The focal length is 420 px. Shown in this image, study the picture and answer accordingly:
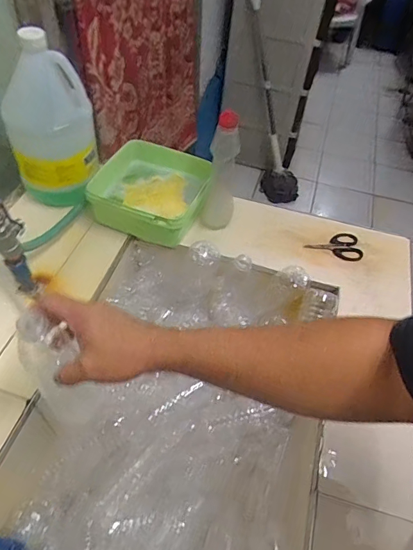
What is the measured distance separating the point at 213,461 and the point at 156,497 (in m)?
0.101

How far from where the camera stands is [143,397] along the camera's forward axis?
653 mm

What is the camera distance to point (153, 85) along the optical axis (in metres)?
1.205

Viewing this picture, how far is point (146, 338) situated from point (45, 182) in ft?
1.572

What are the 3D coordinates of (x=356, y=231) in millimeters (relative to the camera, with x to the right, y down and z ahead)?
(295, -86, 822)

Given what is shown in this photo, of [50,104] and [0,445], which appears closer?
[0,445]

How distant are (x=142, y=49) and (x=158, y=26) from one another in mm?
106

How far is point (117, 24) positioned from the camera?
91.2 centimetres

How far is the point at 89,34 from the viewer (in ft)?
2.739

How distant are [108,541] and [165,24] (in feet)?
3.907

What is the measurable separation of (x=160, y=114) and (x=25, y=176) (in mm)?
676

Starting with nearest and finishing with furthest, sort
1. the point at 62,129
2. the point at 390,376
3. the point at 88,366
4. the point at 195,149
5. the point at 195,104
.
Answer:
the point at 390,376 → the point at 88,366 → the point at 62,129 → the point at 195,104 → the point at 195,149

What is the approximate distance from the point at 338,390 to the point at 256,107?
5.408 ft

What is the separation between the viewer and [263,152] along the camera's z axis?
1999mm

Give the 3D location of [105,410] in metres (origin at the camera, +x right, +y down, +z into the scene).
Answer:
(-0.155, 0.208, 0.637)

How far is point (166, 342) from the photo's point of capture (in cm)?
40.4

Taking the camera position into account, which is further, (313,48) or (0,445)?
(313,48)

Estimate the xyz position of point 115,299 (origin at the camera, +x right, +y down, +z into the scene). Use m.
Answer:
(-0.151, 0.040, 0.692)

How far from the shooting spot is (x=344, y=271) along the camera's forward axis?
2.492 ft

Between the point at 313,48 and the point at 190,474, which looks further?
the point at 313,48

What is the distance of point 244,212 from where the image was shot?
0.814m

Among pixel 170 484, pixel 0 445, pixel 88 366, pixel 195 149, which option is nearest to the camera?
pixel 88 366

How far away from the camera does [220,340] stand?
16.05 inches
